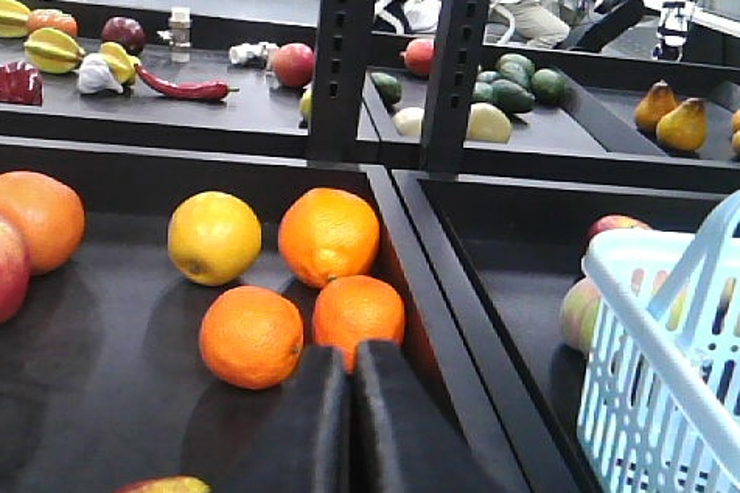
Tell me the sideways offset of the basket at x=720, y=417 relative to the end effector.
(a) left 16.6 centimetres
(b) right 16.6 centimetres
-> b
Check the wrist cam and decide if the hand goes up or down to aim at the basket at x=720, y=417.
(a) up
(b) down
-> b
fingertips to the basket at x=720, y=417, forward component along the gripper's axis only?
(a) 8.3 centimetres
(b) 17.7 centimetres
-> b
